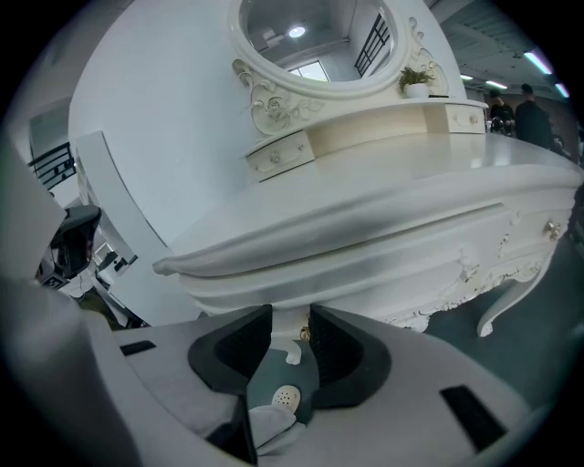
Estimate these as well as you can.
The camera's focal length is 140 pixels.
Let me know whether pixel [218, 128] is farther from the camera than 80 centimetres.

no

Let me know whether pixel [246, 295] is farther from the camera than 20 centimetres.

no

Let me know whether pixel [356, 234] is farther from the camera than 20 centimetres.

no

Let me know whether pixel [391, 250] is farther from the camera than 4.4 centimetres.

yes

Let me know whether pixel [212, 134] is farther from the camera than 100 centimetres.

no

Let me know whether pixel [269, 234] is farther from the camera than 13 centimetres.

no

